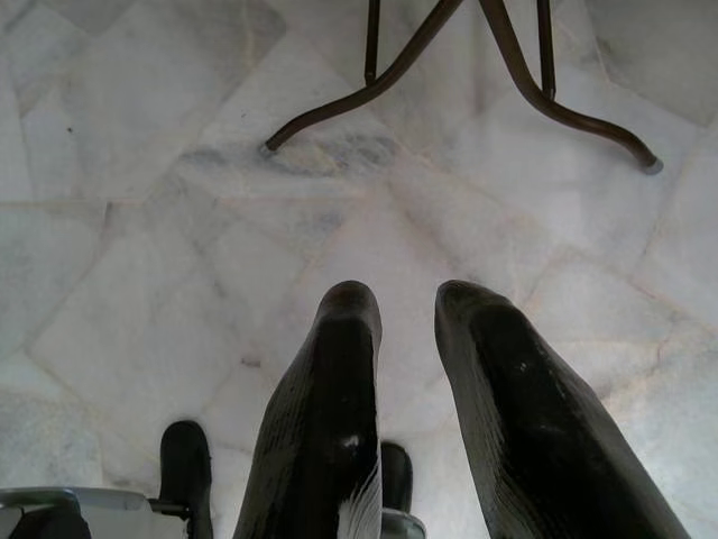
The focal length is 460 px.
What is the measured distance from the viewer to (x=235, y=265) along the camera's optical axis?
2.444 feet

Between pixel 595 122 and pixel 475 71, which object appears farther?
pixel 475 71

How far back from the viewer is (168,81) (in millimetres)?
873

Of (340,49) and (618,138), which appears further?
(340,49)

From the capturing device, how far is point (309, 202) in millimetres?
761

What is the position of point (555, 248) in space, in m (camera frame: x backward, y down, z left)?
(-0.703, -0.027, -0.307)

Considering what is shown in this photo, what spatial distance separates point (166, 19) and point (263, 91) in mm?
279

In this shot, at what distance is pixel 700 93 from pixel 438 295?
3.063 feet

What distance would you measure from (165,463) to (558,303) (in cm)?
61.2

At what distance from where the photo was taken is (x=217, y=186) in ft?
2.596

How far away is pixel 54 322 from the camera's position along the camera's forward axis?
2.468ft

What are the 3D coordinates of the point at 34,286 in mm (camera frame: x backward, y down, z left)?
(-776, 36, 555)

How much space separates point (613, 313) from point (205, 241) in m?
0.650

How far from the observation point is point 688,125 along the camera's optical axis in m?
0.751

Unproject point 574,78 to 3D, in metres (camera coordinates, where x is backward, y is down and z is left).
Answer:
(-0.793, -0.330, -0.381)

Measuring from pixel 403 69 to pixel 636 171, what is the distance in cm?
42.7

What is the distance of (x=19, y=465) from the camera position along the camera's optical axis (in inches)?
27.45

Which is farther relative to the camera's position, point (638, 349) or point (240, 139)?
point (240, 139)

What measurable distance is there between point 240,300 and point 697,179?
75.1 centimetres

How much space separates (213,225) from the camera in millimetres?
770

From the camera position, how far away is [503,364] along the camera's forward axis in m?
0.065
